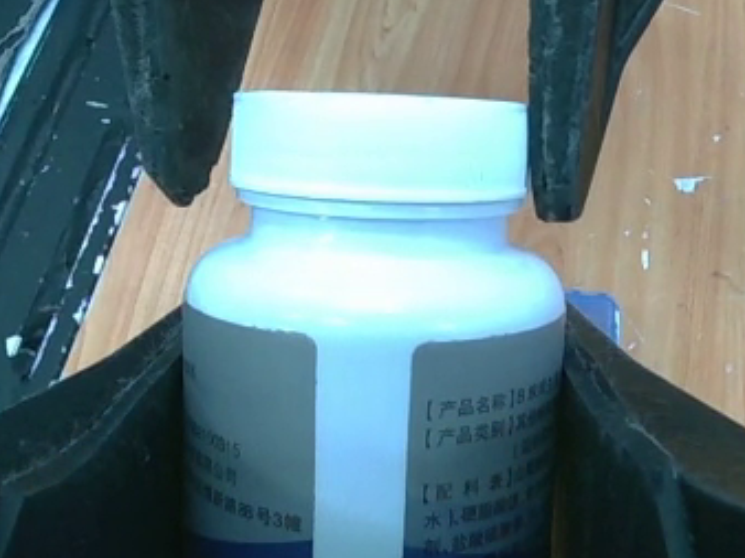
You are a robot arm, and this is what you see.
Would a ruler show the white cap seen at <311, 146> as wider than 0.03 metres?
no

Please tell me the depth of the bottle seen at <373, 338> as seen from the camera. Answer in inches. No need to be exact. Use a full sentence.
In camera coordinates, the bottle seen at <373, 338> has a depth of 4 inches.

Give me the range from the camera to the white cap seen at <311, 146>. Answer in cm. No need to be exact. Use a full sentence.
Along the camera's viewing axis, the white cap seen at <311, 146> is 10 centimetres out.

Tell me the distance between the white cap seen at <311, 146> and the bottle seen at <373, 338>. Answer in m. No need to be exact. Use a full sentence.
The bottle seen at <373, 338> lies at a distance from the white cap seen at <311, 146> of about 0.02 metres.

